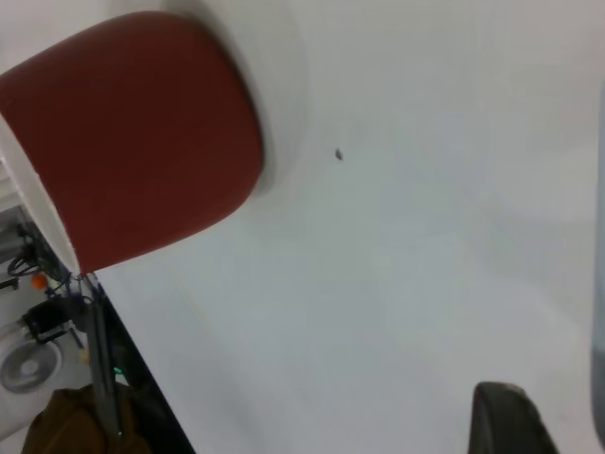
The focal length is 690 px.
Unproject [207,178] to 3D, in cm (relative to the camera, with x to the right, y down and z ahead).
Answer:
(-3.7, -1.9, 27.2)

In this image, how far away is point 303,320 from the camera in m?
0.351

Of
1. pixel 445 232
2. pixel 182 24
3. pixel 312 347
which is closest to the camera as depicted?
pixel 445 232

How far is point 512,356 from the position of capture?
217 mm

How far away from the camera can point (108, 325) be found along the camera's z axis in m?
1.362

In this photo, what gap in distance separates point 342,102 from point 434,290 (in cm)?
7.1

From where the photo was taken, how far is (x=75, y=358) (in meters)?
3.013

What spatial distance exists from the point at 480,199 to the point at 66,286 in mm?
1839

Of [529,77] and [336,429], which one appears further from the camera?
[336,429]

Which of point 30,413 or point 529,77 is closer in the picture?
point 529,77

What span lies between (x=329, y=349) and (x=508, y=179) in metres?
0.180

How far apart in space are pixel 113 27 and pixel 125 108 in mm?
42

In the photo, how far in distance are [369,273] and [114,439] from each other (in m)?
2.255

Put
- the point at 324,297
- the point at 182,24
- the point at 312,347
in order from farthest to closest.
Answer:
the point at 312,347, the point at 324,297, the point at 182,24

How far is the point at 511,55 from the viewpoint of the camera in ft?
0.533

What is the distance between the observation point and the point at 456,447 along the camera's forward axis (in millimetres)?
277

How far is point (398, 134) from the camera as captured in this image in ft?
0.695

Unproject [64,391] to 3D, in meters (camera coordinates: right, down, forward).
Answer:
(-0.823, 0.571, 2.394)

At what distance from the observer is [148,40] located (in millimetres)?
268

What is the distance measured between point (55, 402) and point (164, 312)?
1.952 metres

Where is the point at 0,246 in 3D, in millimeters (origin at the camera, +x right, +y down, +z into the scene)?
(-981, 64, 2267)

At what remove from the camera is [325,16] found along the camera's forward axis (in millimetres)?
215

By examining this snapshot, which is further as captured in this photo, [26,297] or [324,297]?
[26,297]
